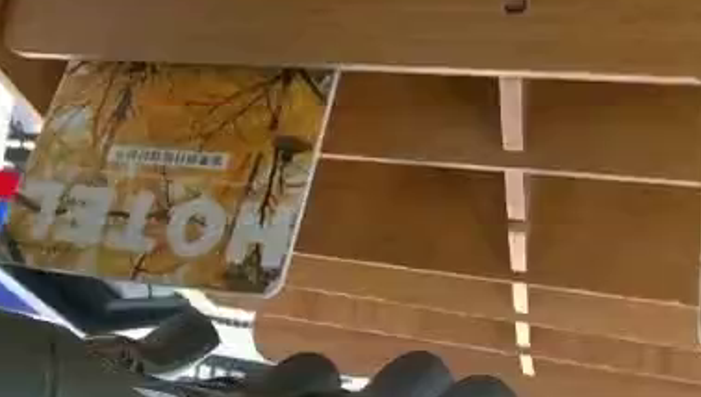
(1) is the camera less than 7 cm away from pixel [306, 51]
Solution: No.
(2) Looking from the camera, how much further away is pixel [364, 301] than pixel [444, 39]? Measure in centimeters. Just the number.
Solution: 11.5
(3) What's the z-distance of pixel [557, 34] from the camera? Measure in centimeters. Just the number.
Solution: 11.7
